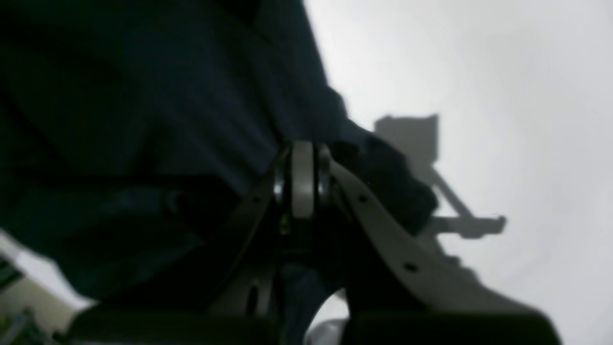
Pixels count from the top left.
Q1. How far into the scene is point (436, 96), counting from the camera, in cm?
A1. 17.1 cm

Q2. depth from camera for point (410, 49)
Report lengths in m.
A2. 0.163 m

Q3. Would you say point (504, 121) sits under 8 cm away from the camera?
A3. no

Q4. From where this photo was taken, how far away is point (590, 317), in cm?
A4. 22.0 cm

